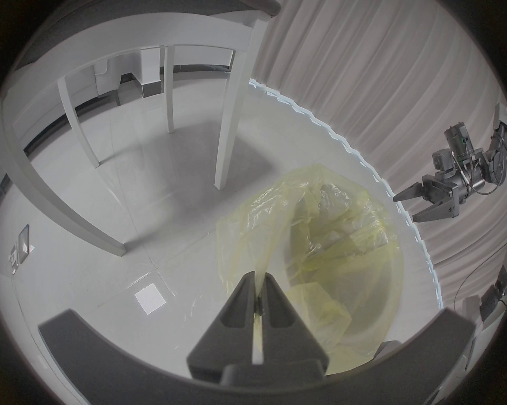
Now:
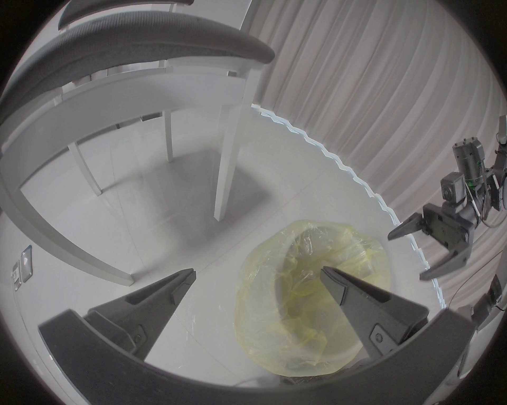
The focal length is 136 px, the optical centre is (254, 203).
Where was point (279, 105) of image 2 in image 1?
[284, 85]
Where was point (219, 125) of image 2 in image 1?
[223, 101]
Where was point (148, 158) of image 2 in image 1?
[148, 131]
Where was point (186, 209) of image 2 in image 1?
[185, 178]
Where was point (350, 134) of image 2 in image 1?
[357, 117]
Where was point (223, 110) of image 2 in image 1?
[226, 88]
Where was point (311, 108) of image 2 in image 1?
[319, 88]
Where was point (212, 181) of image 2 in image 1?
[213, 151]
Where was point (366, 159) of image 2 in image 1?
[374, 143]
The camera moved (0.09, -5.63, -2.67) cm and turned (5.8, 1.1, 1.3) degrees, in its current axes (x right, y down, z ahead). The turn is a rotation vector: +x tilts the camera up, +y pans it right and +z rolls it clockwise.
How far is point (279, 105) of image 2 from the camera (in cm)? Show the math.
Same point in image 1: (284, 85)
Lens distortion: too large to triangulate
Estimated depth ≈ 125.9 cm
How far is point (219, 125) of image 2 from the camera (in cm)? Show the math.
Same point in image 1: (223, 101)
Lens distortion: too large to triangulate
Estimated depth ≈ 89.0 cm
